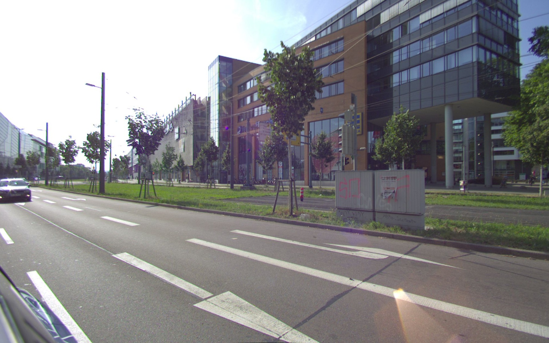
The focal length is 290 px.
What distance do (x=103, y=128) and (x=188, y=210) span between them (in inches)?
623

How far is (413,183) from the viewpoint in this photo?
699cm

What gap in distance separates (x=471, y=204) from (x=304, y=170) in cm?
3259

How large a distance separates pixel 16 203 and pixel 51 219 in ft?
36.4

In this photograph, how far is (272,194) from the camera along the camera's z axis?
999 inches

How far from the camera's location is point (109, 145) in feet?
86.4

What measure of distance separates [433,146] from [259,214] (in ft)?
145

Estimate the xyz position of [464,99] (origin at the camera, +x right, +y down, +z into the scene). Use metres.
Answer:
(21.83, -7.71, 32.06)

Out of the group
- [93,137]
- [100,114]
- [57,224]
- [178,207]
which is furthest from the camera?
[93,137]

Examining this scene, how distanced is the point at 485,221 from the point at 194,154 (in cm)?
7434

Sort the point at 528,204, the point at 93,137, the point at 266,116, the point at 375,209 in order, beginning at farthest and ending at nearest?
the point at 266,116
the point at 93,137
the point at 528,204
the point at 375,209

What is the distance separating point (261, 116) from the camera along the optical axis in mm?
57167

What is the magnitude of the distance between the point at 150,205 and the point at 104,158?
12.0m

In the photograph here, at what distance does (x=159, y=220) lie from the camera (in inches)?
368

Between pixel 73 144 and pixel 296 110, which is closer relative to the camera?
pixel 296 110

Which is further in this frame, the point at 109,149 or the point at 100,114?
the point at 109,149

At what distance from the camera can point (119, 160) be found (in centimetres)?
5861

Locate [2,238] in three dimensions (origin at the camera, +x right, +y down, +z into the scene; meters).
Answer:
(-6.81, 1.68, 7.25)

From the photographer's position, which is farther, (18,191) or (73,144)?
(73,144)

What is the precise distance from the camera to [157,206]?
13.8 m

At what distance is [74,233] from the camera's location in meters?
7.56

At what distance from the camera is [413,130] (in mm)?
19569

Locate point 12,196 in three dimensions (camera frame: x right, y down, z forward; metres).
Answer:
(-16.39, 1.62, 18.11)
